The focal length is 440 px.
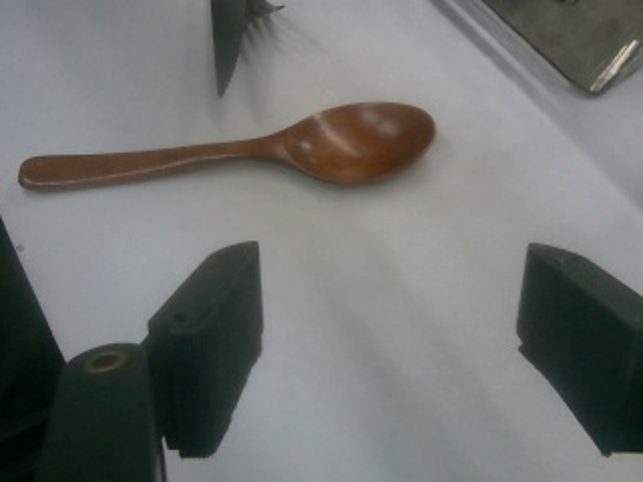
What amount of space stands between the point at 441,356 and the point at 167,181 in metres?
0.142

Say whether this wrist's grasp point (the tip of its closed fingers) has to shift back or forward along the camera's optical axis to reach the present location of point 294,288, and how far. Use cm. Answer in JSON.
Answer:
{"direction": "forward", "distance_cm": 7.2}

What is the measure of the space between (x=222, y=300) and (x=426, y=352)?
0.119 metres

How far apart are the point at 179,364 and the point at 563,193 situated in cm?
19.1

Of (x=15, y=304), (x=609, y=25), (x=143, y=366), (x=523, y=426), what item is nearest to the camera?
(x=143, y=366)

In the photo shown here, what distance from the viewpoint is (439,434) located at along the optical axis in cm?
16.1

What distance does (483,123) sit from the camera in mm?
211

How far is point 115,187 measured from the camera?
20.3cm

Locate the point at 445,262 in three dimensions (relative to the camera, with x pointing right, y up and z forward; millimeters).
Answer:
(54, -9, 186)

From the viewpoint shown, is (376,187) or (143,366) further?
(376,187)

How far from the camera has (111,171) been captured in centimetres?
20.0

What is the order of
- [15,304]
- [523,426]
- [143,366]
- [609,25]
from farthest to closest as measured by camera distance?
[15,304] → [609,25] → [523,426] → [143,366]

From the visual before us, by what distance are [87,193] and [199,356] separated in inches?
6.54

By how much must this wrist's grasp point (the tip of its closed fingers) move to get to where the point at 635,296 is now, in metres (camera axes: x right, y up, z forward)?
(0.037, -0.003, -0.041)

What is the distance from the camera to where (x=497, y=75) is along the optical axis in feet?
0.729

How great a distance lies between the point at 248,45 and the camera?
0.766 feet

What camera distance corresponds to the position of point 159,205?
19.9 cm

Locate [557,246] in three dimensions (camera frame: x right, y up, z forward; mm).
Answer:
(105, -2, 187)

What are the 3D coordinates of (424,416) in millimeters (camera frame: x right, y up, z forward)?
(39, -67, 163)

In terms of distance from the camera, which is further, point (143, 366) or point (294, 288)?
point (294, 288)

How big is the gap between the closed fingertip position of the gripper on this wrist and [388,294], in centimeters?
7.3

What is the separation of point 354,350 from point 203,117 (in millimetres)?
133

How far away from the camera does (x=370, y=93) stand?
0.220 metres

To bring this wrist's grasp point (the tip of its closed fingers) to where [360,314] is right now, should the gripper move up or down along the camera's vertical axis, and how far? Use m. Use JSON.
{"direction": "down", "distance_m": 0.024}

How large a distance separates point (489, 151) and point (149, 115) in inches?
6.52

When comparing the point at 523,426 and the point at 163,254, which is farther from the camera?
the point at 163,254

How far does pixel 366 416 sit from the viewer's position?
16.4 centimetres
